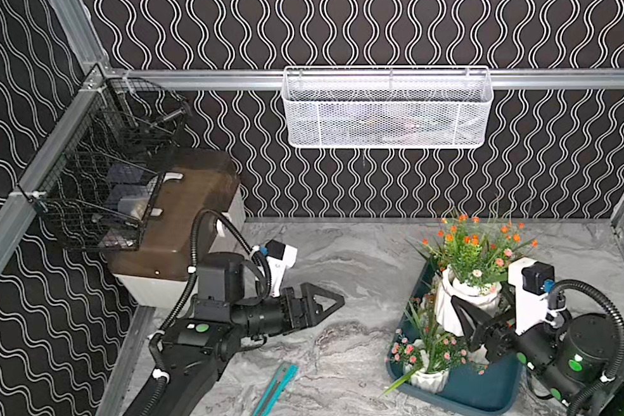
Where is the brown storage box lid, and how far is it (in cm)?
(175, 240), 92.6 cm
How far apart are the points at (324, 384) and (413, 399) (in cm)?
17.9
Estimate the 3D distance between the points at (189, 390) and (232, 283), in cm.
16.6
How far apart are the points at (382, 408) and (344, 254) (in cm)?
39.9
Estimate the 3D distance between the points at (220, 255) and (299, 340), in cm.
38.8
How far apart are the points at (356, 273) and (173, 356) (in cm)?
60.6
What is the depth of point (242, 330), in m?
0.68
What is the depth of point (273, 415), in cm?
90.0
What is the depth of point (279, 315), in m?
0.70
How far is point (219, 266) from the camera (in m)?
0.62
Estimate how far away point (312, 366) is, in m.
0.97
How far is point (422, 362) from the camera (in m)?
0.90
